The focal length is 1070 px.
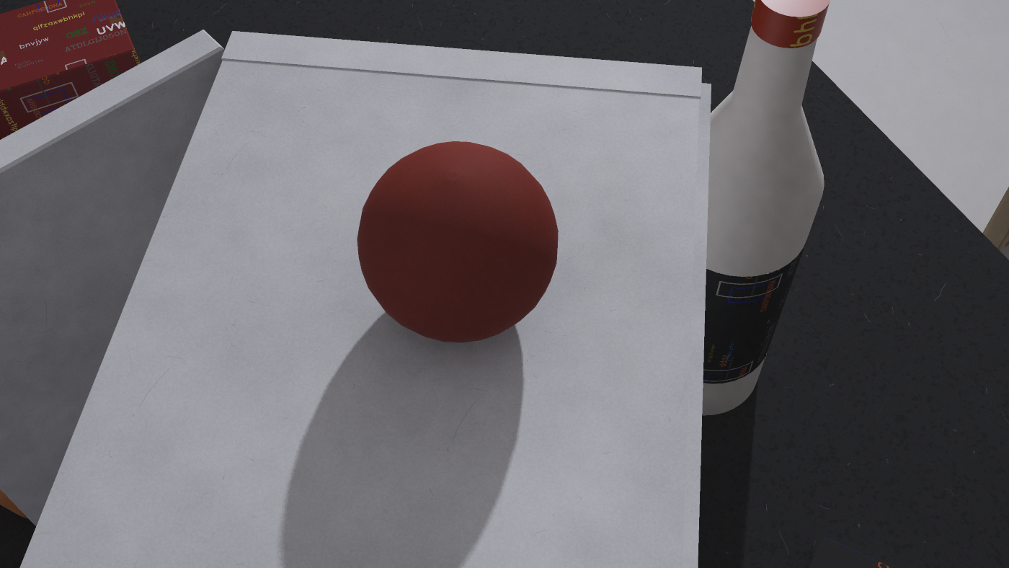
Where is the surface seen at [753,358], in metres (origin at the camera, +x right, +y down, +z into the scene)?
(0.146, 0.044, 0.628)

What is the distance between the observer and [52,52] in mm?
567

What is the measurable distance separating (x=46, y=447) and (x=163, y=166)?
0.146 metres

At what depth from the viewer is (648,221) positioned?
34.4 centimetres

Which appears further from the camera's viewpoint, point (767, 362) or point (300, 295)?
point (767, 362)

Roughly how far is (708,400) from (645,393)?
0.361 metres

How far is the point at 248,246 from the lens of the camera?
0.340m

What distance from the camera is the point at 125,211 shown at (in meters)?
0.411

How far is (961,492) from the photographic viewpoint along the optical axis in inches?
25.19

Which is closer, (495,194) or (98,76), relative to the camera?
(495,194)

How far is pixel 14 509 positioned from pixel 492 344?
1.395ft

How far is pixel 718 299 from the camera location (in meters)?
0.569

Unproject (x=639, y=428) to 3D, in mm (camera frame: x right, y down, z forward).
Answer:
(38, 41, 301)

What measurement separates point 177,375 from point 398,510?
0.079 m

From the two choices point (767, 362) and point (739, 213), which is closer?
point (739, 213)

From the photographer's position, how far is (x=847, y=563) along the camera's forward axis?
0.600 m

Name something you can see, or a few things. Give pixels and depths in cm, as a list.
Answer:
- bottle [758, 197]: 50.9 cm

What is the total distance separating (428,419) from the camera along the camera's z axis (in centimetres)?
30.4
